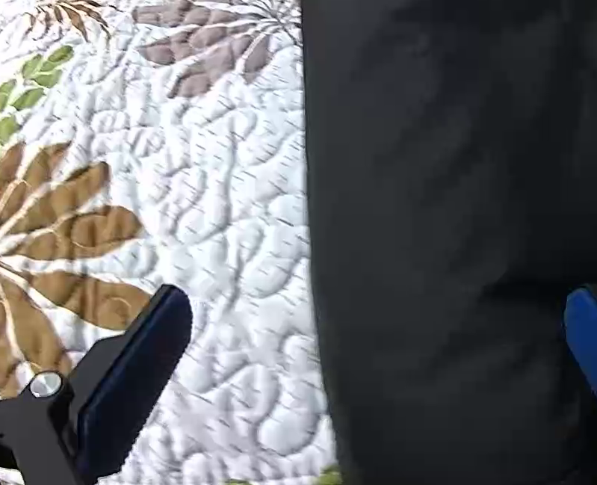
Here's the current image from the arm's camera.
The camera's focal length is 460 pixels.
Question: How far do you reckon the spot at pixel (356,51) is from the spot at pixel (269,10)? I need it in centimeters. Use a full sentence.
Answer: Taking depth into account, the spot at pixel (356,51) and the spot at pixel (269,10) are 13.9 centimeters apart.

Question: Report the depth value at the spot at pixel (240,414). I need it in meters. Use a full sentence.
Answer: The range from the camera to the spot at pixel (240,414) is 0.173 meters.

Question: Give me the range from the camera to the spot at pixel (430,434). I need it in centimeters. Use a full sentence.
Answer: The spot at pixel (430,434) lies at roughly 12.2 centimeters from the camera.

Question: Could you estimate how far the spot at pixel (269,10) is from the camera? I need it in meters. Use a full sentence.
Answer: The camera sees the spot at pixel (269,10) at a depth of 0.270 meters.

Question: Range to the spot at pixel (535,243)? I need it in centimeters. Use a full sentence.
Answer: The spot at pixel (535,243) sits 12.7 centimeters from the camera.

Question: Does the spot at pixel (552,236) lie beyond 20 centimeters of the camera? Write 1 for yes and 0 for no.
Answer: 0

